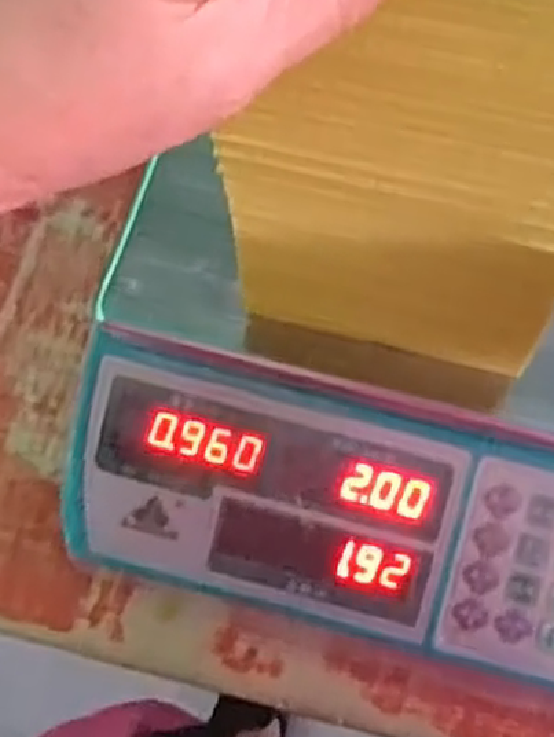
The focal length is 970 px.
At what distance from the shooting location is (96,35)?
0.17 meters

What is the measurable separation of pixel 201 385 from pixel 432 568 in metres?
0.12

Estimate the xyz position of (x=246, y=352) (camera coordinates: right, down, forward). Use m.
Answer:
(-0.012, -0.008, 0.425)

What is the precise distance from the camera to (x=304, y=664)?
0.47 meters

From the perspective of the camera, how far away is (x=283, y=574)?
438 mm

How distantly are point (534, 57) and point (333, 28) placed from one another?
0.186 feet

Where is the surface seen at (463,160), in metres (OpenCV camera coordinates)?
(0.053, -0.059, 0.265)

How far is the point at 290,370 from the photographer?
42.0 cm

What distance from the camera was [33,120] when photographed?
18.3cm

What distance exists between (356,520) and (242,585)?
58 mm

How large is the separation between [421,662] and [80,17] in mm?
365

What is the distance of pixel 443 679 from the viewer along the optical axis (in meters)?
0.46

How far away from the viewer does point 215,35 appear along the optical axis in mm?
178

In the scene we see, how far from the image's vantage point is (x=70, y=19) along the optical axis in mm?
169

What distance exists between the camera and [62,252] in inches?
20.76

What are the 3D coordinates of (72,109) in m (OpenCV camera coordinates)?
(-0.038, -0.049, 0.181)
